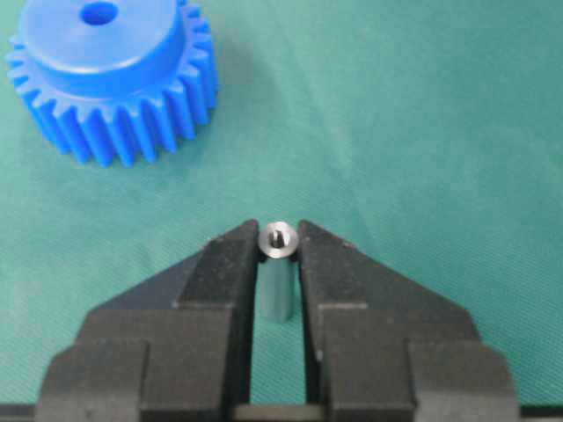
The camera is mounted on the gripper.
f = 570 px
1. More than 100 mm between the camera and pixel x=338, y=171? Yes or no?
yes
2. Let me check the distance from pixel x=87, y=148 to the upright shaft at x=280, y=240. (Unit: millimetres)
approximately 113 mm
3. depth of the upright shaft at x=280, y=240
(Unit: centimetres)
approximately 14.9 cm
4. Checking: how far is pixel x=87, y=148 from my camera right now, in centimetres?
approximately 22.6 cm
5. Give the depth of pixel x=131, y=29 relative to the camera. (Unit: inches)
approximately 8.2 in
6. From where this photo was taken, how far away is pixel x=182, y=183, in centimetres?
approximately 22.6 cm
